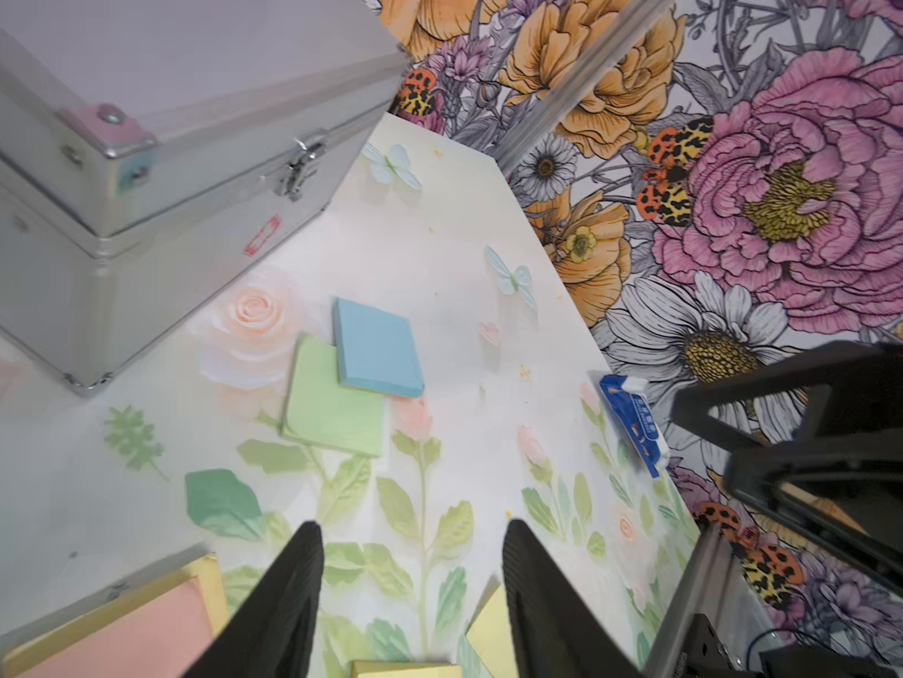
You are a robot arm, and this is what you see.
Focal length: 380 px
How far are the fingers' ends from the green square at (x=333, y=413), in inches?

7.8 in

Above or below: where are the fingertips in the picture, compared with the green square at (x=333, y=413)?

below

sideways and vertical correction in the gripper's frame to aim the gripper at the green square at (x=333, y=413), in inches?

2.5 in left, 3.7 in down

